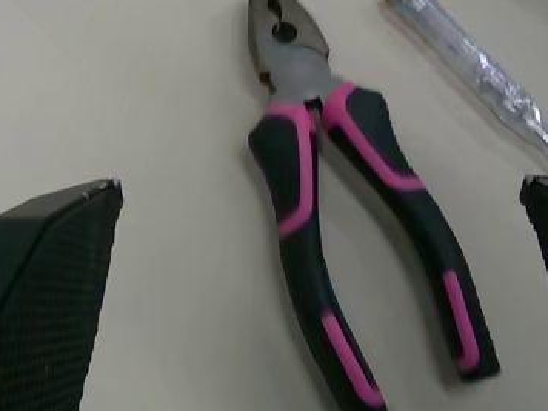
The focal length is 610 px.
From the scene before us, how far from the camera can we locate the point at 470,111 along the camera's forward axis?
21.3 cm

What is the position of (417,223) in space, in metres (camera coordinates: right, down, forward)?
(0.043, 0.005, 0.184)

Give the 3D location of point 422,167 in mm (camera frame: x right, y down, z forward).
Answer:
(50, -13, 205)

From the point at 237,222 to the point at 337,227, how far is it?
3.2 cm

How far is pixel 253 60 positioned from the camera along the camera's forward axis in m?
0.21

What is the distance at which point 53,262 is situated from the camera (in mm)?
74

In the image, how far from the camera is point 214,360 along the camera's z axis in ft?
0.60

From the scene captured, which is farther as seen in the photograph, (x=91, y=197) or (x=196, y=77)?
(x=196, y=77)

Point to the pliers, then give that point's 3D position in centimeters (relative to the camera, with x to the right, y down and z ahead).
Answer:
(300, 214), at (0.8, 0.3, 18.4)

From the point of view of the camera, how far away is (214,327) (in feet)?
0.61

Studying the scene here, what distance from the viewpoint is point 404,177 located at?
0.614ft

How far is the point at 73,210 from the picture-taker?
8.2cm

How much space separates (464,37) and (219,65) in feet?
0.30

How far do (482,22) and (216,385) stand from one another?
16.1 centimetres

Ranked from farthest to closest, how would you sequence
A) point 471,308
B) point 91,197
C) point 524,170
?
point 524,170 → point 471,308 → point 91,197

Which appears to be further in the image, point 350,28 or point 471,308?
point 350,28

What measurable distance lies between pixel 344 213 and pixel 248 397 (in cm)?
6.4

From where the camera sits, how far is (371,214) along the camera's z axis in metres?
0.20
